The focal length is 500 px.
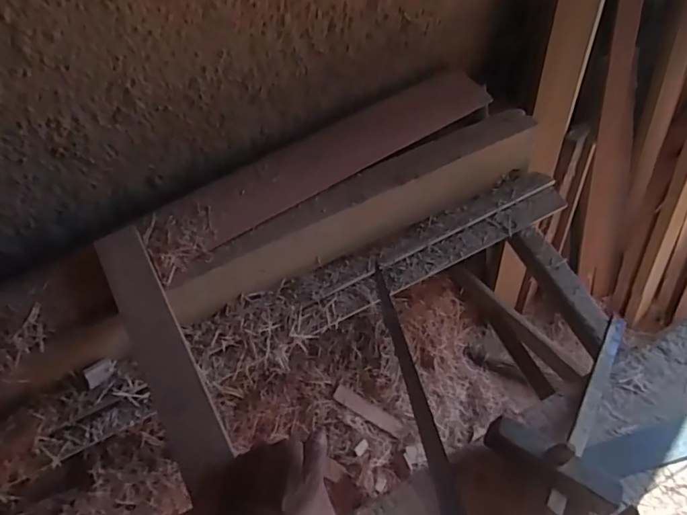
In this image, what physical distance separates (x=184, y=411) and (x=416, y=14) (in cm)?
72.4

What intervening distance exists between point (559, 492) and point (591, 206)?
827 mm

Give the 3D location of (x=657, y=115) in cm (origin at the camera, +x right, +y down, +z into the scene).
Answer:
(69.6, -31.4, 111.1)

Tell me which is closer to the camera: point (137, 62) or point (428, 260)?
point (137, 62)

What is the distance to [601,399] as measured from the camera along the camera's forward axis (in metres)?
0.62

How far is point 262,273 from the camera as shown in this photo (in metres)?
0.80

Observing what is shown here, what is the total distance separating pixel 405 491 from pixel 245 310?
1.209 ft

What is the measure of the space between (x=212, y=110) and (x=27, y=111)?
0.824ft

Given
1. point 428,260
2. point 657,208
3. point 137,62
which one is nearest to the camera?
point 137,62

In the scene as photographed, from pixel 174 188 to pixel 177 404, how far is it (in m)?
0.41

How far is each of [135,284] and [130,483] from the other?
1.716ft

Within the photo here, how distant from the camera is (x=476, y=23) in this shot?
3.038 ft

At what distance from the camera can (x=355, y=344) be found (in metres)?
1.18

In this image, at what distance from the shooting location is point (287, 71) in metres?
0.81

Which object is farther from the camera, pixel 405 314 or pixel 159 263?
pixel 405 314

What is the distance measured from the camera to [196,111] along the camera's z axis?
2.557 ft

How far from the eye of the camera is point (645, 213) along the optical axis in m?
1.20

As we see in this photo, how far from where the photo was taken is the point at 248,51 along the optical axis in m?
0.75

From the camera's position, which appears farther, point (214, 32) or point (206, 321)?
point (206, 321)

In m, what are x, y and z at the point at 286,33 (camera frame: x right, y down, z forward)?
(-0.086, -0.337, 0.756)

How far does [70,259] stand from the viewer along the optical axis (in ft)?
2.42

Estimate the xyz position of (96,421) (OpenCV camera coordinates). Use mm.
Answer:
(-360, 240, 731)

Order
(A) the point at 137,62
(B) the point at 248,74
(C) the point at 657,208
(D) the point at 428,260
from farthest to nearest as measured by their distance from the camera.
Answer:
1. (C) the point at 657,208
2. (D) the point at 428,260
3. (B) the point at 248,74
4. (A) the point at 137,62
